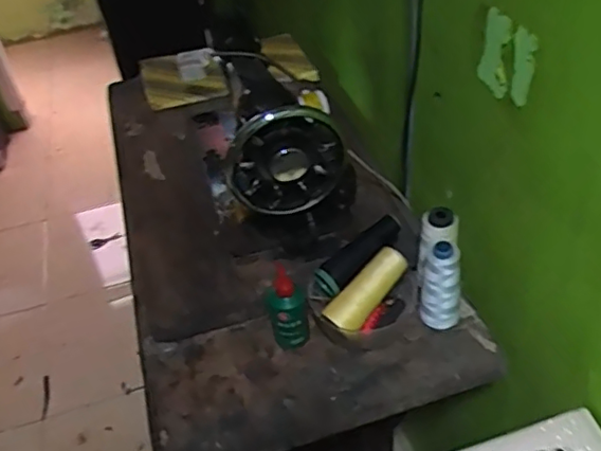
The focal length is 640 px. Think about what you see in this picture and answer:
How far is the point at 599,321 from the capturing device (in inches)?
23.06

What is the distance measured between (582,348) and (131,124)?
0.815 m

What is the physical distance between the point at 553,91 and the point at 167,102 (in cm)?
76.3

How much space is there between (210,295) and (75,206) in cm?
168.5

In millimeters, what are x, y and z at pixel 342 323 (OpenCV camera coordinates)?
(46, 107, 695)

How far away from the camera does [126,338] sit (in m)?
1.804

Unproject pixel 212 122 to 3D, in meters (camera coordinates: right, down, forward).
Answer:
(-0.153, -0.179, 1.110)

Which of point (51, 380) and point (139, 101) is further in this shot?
point (51, 380)

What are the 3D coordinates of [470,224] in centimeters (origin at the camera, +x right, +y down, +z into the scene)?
(22.6, -0.1, 83.7)

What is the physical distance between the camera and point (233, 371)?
2.352 feet

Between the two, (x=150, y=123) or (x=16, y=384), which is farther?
(x=16, y=384)

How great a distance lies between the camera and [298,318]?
0.707m

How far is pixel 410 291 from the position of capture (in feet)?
2.492

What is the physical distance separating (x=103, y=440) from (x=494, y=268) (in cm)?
114.2

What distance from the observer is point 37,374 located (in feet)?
5.686

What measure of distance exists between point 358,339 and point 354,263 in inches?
3.49

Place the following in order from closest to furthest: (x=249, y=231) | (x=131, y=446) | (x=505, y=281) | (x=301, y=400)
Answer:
(x=301, y=400)
(x=505, y=281)
(x=249, y=231)
(x=131, y=446)

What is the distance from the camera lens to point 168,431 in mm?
674

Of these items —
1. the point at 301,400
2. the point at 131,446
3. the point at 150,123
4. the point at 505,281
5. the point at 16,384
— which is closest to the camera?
the point at 301,400

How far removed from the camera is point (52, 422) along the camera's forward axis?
1.601 metres

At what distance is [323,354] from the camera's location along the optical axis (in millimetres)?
728

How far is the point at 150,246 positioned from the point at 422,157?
394 mm
